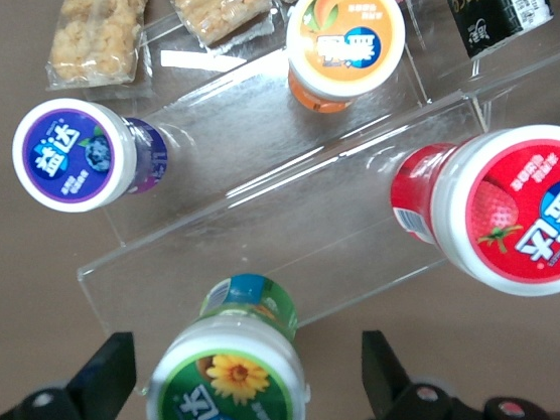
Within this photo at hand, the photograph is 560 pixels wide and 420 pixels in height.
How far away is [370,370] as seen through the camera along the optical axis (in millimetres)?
128

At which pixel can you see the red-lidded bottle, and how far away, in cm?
[513, 213], 12.1 cm

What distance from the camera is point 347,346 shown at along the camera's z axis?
0.37 m

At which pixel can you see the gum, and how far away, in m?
(230, 388), 0.129 m

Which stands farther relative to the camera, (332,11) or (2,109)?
(2,109)

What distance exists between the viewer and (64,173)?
0.18 m

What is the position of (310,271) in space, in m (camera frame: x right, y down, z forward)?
(0.017, 0.033, 0.212)

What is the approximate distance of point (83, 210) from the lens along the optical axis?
7.40 inches

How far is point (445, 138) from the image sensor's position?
20.1 centimetres

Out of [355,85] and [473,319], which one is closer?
[355,85]

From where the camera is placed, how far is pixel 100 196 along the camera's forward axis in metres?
0.19

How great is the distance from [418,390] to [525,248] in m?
0.06

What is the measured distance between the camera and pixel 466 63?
1.106 feet

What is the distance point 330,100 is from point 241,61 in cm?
17.3

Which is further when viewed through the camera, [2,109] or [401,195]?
[2,109]

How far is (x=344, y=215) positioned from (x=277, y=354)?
0.315 feet

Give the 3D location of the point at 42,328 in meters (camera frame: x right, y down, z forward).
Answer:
(-0.231, 0.116, 0.375)

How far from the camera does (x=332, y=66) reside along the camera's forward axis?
17.9cm

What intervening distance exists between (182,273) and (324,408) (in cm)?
24.5
